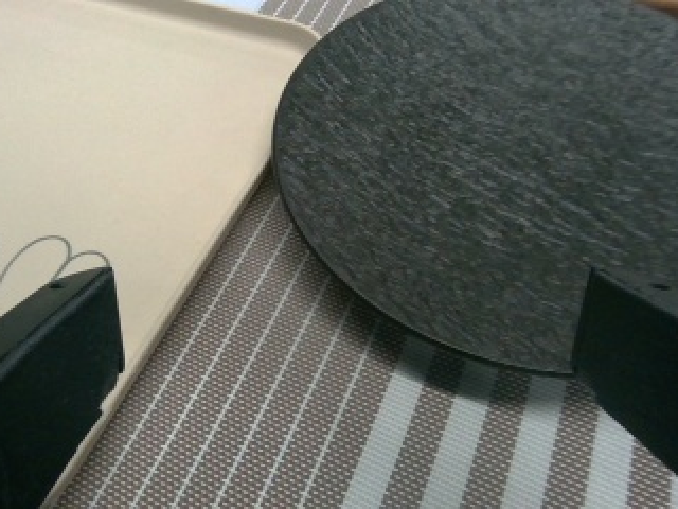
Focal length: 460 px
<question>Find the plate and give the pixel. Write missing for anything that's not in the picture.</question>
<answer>(534, 179)</answer>
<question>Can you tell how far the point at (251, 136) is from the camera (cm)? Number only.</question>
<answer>22.8</answer>
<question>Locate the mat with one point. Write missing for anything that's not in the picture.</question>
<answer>(310, 391)</answer>
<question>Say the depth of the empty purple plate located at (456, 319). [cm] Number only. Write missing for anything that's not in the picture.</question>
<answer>missing</answer>
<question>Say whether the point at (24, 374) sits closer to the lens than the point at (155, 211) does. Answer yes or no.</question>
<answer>Yes.</answer>
